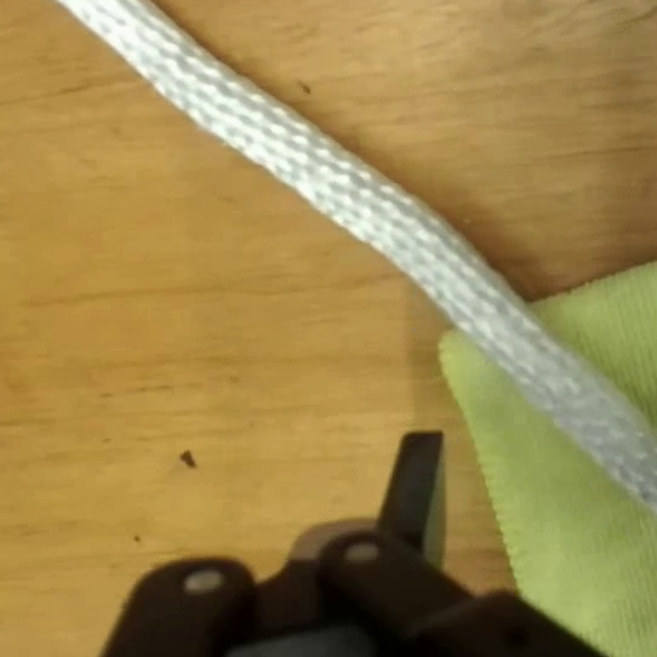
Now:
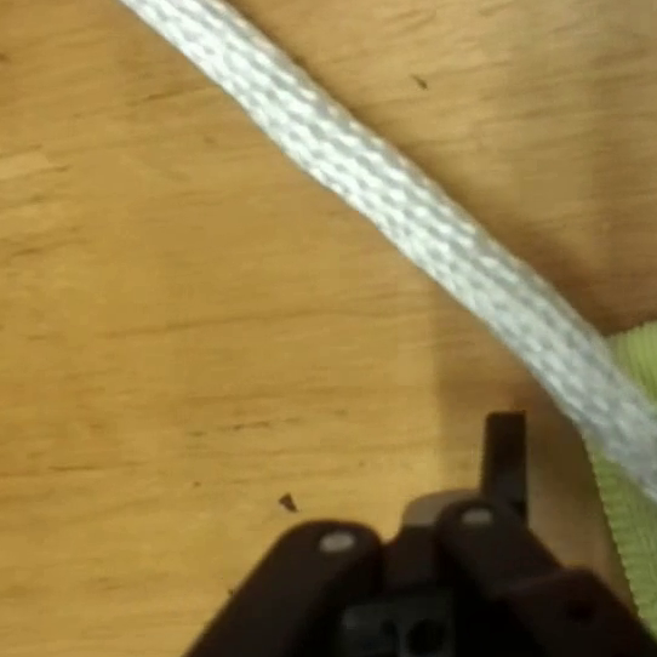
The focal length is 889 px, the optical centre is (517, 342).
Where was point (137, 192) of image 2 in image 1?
[52, 175]
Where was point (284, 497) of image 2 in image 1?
[184, 454]
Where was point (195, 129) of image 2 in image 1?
[105, 120]
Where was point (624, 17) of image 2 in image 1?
[481, 38]
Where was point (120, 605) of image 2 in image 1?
[36, 549]
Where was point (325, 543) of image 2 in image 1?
on the gripper
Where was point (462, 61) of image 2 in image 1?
[341, 70]
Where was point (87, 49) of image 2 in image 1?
[7, 44]
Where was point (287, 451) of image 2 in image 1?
[187, 413]
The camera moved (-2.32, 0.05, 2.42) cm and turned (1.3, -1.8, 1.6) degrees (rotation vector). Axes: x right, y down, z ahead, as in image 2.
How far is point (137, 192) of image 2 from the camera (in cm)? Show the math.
Match in image 1: (52, 175)
Lens distortion: small
With the camera's turn undone = (52, 175) rotated by (-1.3, 1.8, -1.6) degrees = (85, 211)
Disparity in x = 85 - 137 = -52 px
Pixels from centre = 85 - 517 = -432 px
Depth = (focal length * move right - pixels from centre * move ahead) / disparity = (889 * (-2.32) - (-432) * 2.42) / (-52) = (-2062.48 - (-1045.44)) / (-52) = -1017.04 / (-52) = 19.6 cm
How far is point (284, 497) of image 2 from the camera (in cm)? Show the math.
Match in image 1: (184, 454)
Lens distortion: small
With the camera's turn undone = (184, 454) rotated by (-1.3, 1.8, -1.6) degrees = (218, 482)
Disparity in x = 218 - 284 = -66 px
Pixels from centre = 218 - 517 = -299 px
Depth = (focal length * move right - pixels from centre * move ahead) / disparity = (889 * (-2.32) - (-299) * 2.42) / (-66) = (-2062.48 - (-723.58)) / (-66) = -1338.9 / (-66) = 20.3 cm
